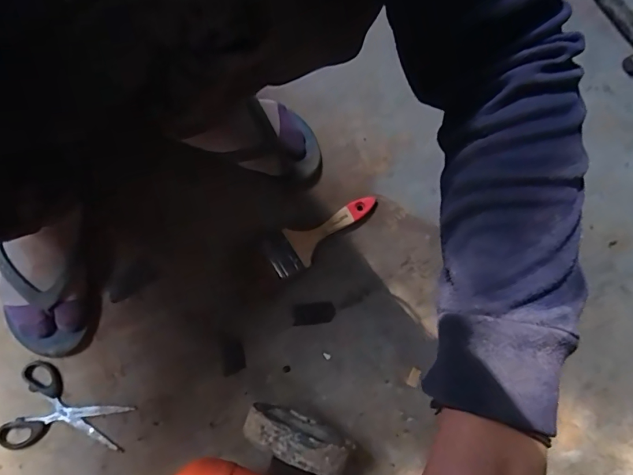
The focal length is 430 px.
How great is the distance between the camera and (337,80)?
61.1cm

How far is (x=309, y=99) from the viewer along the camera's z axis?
608 millimetres

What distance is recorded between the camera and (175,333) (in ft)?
1.763

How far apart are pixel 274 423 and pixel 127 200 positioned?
1.062 ft

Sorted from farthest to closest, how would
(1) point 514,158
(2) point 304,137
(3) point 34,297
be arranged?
(2) point 304,137 > (3) point 34,297 > (1) point 514,158

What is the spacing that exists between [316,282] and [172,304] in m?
0.184

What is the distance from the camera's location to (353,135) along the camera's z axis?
617 mm

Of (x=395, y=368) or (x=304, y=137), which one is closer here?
(x=395, y=368)

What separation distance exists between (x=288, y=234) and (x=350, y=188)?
111 mm

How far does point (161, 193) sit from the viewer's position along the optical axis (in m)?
0.544

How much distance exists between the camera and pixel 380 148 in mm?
608

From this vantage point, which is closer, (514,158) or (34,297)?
(514,158)

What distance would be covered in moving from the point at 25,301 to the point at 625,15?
38.27 inches

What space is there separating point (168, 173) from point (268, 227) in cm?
14.2

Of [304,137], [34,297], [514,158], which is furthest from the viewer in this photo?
[304,137]

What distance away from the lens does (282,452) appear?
1.304 feet

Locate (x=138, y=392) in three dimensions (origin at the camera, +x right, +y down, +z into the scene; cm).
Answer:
(-21.2, 18.5, 51.6)

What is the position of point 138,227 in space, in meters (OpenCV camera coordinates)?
(-0.225, -0.013, 0.547)

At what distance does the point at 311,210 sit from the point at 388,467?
324 mm

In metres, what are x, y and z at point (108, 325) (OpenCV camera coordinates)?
(-0.258, 0.108, 0.534)

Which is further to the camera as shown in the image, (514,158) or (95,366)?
(95,366)

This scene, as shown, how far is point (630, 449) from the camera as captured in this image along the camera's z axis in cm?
51.0

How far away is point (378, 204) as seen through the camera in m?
0.590
